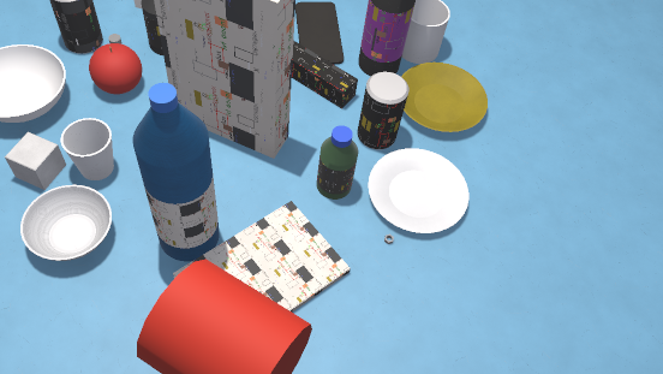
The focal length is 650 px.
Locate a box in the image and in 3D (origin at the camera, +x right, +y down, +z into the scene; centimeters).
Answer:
[322, 76], at (-1.5, -18.7, 110.3)

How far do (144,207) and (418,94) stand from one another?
19.98 inches

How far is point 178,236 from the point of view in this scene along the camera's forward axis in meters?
0.876

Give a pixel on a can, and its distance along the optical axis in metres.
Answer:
(382, 110), 0.994 metres

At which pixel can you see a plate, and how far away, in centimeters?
(445,98), 115.3 centimeters

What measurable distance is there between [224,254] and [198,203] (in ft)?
0.431

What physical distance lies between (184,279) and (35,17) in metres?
0.961

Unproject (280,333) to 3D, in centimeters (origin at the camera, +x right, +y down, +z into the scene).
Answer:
(-3.1, 9.0, 40.0)

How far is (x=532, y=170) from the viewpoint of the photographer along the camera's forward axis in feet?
3.562

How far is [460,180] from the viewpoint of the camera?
3.415ft

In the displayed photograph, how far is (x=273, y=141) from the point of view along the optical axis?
1.015m

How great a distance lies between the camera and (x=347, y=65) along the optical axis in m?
1.182

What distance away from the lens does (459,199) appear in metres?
1.024

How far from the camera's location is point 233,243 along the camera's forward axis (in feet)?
3.103

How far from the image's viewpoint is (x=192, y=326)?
39.8cm

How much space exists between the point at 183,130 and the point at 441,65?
23.30 inches

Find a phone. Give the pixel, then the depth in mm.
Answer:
(320, 30), 1215 mm

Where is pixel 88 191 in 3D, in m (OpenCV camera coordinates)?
(-0.355, 0.007, 0.948)
